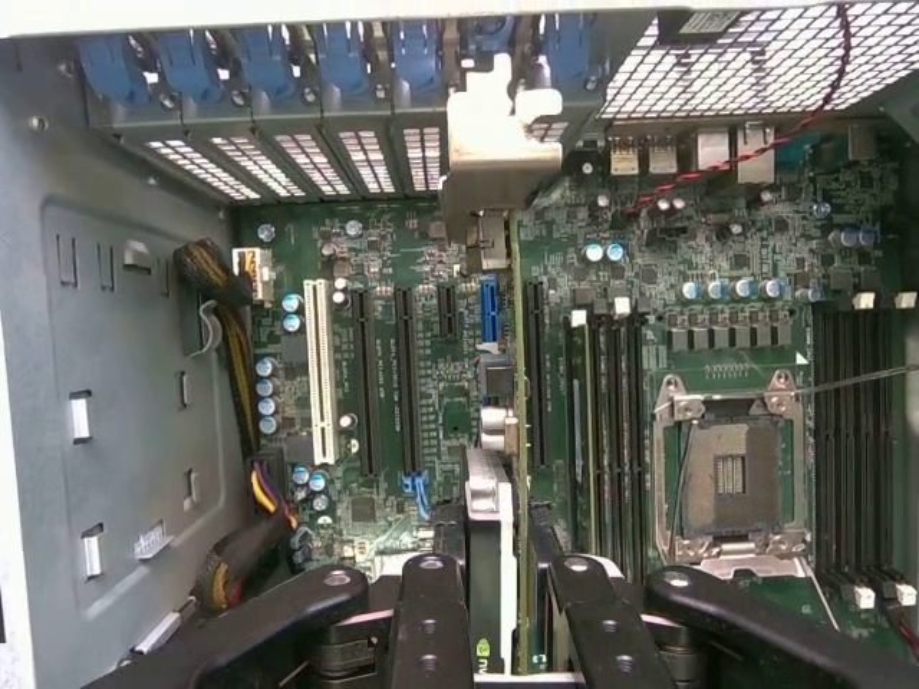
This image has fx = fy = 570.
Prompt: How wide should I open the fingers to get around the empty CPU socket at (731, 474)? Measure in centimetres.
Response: My estimate is 7.6 centimetres.

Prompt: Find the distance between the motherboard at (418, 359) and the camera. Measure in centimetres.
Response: Around 27.3 centimetres.

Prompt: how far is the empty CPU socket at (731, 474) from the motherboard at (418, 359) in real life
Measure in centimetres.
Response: roughly 16.5 centimetres

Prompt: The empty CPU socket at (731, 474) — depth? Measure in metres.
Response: I'd say 0.279 metres.

